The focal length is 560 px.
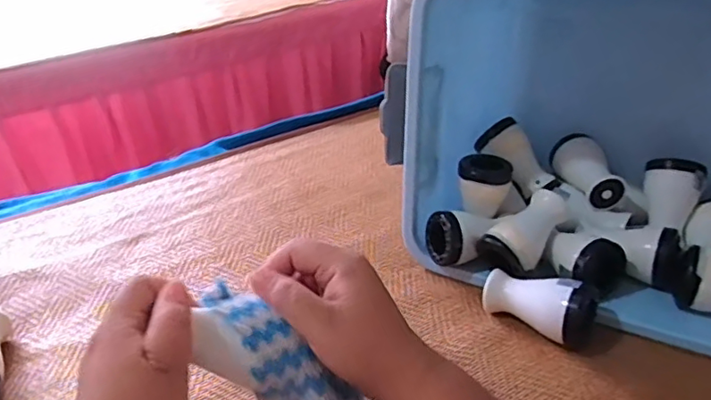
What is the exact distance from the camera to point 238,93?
1369 millimetres

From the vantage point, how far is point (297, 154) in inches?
32.16

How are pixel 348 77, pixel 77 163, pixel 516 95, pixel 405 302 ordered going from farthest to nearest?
1. pixel 348 77
2. pixel 77 163
3. pixel 516 95
4. pixel 405 302

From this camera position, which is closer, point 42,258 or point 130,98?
point 42,258

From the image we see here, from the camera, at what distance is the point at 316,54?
4.748ft

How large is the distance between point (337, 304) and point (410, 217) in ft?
0.926

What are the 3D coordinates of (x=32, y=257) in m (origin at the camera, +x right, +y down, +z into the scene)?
(-0.365, 0.065, 0.630)

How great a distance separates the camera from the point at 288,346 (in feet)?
1.126

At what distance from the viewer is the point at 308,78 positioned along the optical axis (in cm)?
145.6

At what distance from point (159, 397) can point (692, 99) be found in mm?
714

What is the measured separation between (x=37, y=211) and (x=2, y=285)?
141mm

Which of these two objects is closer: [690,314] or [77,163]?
[690,314]

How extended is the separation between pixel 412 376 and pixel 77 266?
0.441 m

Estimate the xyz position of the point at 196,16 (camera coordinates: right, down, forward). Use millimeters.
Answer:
(-410, -475, 1440)

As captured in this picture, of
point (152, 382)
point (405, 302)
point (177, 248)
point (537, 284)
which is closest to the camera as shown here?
point (152, 382)

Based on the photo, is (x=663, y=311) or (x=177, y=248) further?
(x=177, y=248)

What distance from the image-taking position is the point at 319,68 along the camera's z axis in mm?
1465

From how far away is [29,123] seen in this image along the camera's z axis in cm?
115.9

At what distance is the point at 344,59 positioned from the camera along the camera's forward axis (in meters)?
1.488

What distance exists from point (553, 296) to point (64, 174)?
111.8 centimetres

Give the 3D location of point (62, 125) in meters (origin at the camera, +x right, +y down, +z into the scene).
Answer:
(-0.630, -0.161, 1.199)

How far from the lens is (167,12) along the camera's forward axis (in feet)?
4.862

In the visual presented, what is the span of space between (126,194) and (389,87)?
388 millimetres
